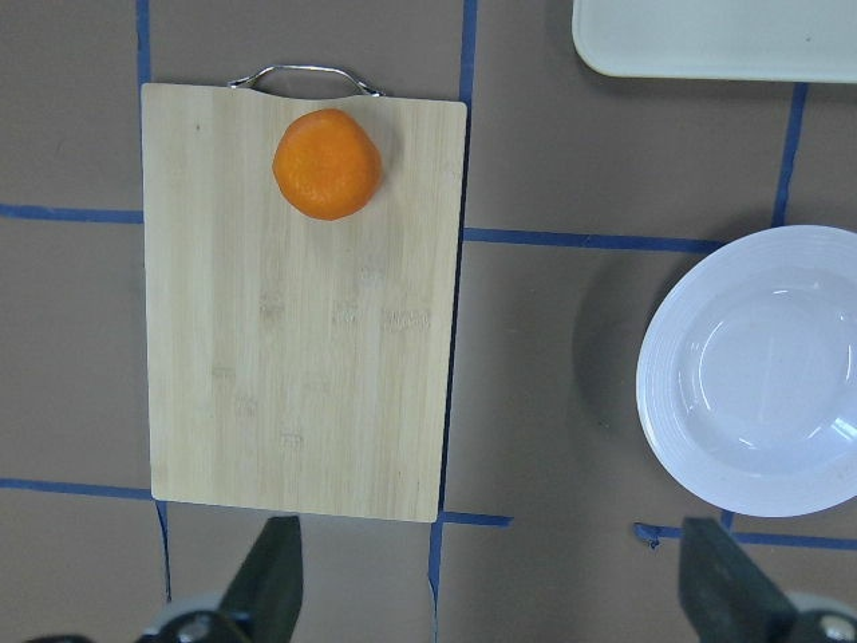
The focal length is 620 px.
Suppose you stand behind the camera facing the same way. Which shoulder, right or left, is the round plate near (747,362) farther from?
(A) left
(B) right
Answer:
A
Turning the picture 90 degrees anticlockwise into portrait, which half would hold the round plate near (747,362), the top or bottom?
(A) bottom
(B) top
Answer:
B
